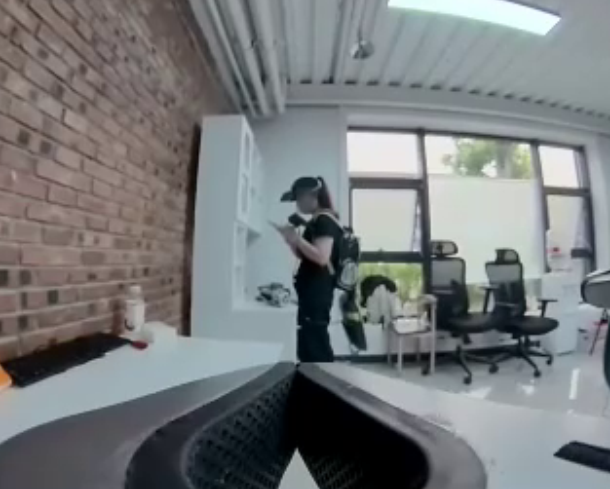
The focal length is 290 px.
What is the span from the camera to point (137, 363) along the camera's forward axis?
734 millimetres

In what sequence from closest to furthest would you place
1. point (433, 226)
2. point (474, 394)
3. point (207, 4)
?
point (207, 4) < point (474, 394) < point (433, 226)

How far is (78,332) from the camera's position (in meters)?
0.773

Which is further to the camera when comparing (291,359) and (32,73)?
(291,359)

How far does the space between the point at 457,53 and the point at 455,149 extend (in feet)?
4.122

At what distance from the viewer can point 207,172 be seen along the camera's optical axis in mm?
1615

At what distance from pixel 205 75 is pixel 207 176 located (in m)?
0.790

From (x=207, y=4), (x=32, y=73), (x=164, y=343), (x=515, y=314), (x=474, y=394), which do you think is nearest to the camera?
(x=32, y=73)

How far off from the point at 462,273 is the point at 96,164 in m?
3.080

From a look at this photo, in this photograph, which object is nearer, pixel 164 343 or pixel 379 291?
pixel 164 343

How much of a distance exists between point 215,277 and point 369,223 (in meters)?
2.061

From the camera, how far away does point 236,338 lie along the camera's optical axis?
1.573m

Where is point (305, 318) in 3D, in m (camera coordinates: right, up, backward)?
(0.002, -0.447, -1.757)

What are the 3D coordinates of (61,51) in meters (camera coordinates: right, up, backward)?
(-0.687, 0.537, -0.576)

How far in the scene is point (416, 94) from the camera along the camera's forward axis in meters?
2.831

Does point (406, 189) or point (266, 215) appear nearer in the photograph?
point (266, 215)

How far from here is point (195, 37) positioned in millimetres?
1513

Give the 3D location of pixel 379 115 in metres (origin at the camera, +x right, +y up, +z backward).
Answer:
(0.819, 1.392, -2.989)

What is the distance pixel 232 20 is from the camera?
4.879 feet

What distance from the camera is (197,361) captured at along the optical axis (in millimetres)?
810

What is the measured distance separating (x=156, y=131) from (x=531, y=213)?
409.3 centimetres

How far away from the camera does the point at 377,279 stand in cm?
306.1

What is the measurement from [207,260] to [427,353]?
2.356 m
